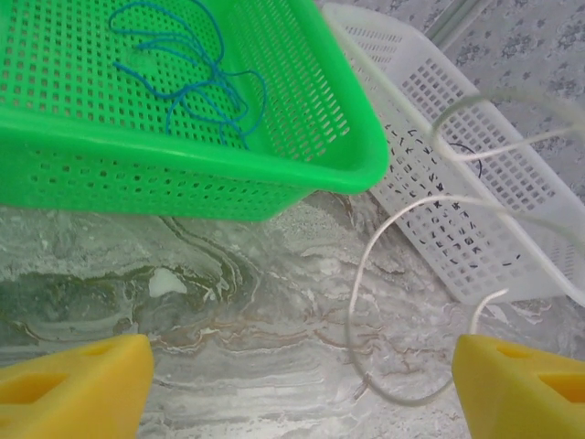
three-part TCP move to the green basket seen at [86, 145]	72 mm left / 43 mm up / 49 mm forward
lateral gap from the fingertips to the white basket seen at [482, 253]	158 mm right
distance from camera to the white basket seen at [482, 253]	310 mm
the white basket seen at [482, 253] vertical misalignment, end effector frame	89 mm down
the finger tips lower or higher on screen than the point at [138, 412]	higher
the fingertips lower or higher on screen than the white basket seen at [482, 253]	lower
